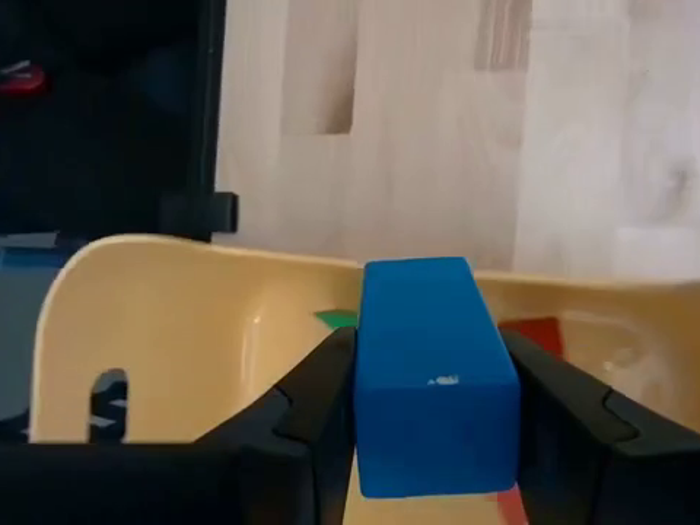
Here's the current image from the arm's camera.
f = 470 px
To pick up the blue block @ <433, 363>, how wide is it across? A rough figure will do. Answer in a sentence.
To grasp the blue block @ <433, 363>, the gripper must open about 28 millimeters.
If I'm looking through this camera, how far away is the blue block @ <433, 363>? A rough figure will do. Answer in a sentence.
Relative to the camera, the blue block @ <433, 363> sits at a depth of 85 millimeters.
